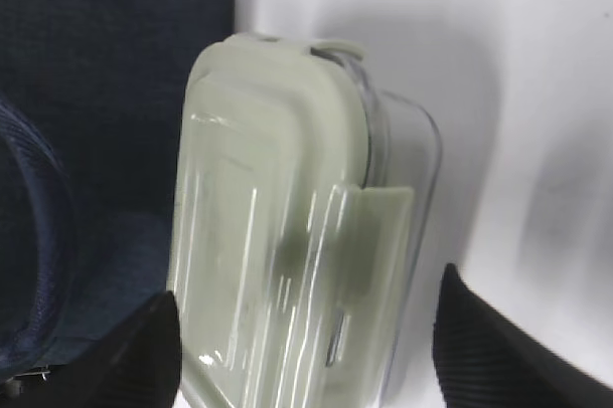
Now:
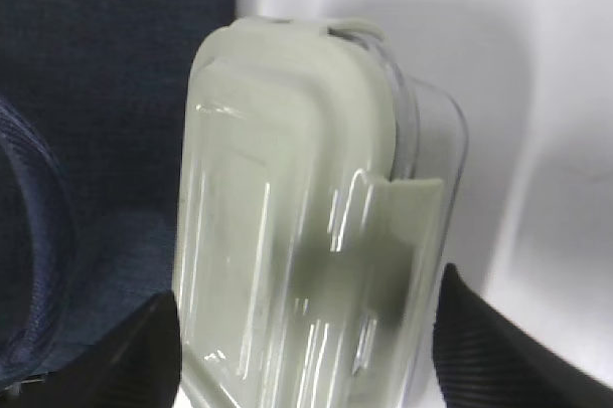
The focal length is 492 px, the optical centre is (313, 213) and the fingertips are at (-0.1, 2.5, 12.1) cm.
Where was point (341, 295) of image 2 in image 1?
[318, 293]
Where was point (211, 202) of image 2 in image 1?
[204, 206]
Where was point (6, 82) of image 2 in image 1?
[14, 90]
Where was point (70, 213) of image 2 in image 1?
[72, 212]
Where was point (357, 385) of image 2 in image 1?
[333, 376]
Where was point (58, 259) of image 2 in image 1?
[61, 255]
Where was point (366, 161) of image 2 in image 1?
[341, 170]
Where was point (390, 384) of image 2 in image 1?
[364, 375]
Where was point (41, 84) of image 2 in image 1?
[48, 92]
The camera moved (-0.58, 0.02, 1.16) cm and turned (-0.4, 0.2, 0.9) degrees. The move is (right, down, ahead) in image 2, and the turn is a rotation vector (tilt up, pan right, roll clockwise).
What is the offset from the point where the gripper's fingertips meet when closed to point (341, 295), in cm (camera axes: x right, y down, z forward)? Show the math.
Match in image 1: (318, 293)
Lens distortion: small
Without the rotation = (318, 293) rotated by (0.4, -0.2, -0.9) degrees = (318, 289)
Parallax in x = 318 − 341 = -23 px
Pixels from centre = 318 − 313 = 5 px
Depth = (focal length × move right − pixels from centre × move ahead) ÷ parallax = (492 × (-0.58) − 5 × 1.16) ÷ (-23) = (-285.36 − 5.8) ÷ (-23) = -291.16 ÷ (-23) = 12.7 cm
Right of the camera = (x − centre x) × depth ÷ focal length = (341 − 313) × 12.7 ÷ 492 = 0.7 cm
Down from the camera = (y − centre y) × depth ÷ focal length = (295 − 213) × 12.7 ÷ 492 = 2.1 cm
Offset = (right, down, depth) − fingertips = (0.7, 2.1, 12.7) − (-0.1, 2.5, 12.1) = (0.8, -0.4, 0.6) cm
Would closing now pinch that exact spot? maybe
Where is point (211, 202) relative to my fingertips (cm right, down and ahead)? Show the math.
Match in image 1: (204, 206)
Lens distortion: small
Without the rotation = (204, 206) rotated by (0.4, -0.2, -0.9) degrees = (202, 204)
Parallax in x = 202 − 211 = -9 px, too small to triangulate
Depth ≈ 16.6 cm
Right of the camera = (x − centre x) × depth ÷ focal length = (211 − 313) × 16.6 ÷ 492 = -3.4 cm
Down from the camera = (y − centre y) × depth ÷ focal length = (202 − 213) × 16.6 ÷ 492 = -0.4 cm
Offset = (right, down, depth) − fingertips = (-3.4, -0.4, 16.6) − (-0.1, 2.5, 12.1) = (-3.3, -2.9, 4.5) cm
Would closing now pinch that exact spot? no
